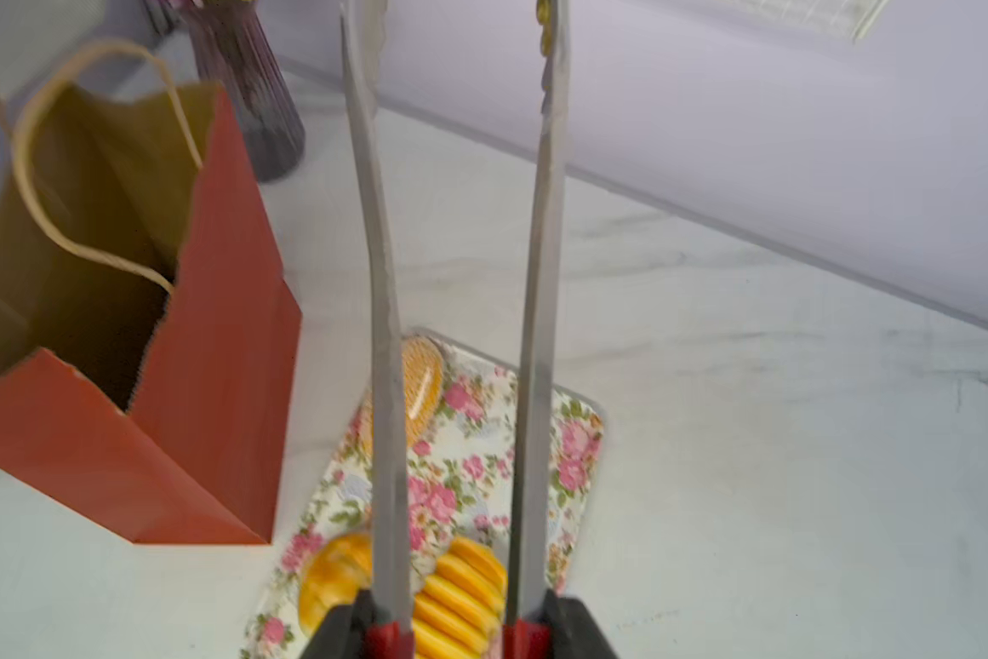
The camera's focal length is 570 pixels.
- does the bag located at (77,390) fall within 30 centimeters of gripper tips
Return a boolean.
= true
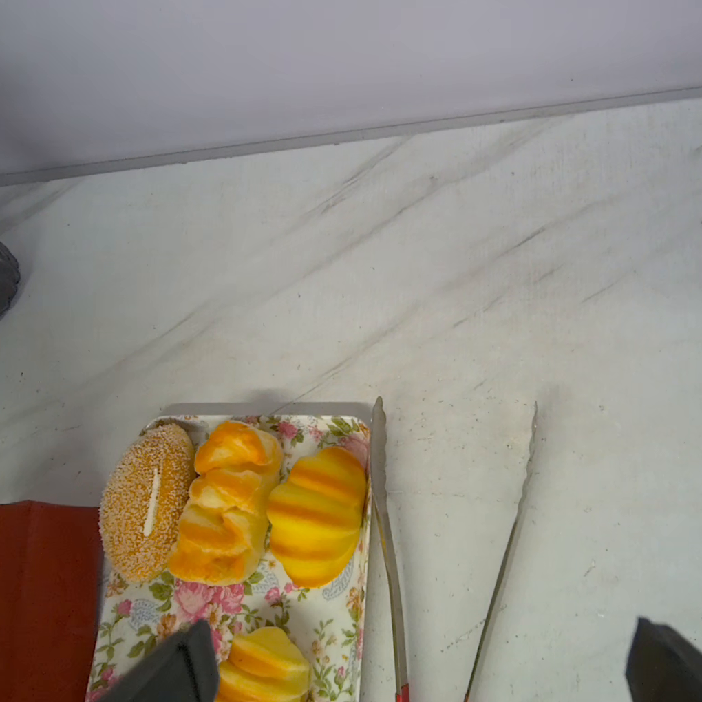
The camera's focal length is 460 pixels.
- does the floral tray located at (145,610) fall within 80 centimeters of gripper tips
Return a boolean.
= true
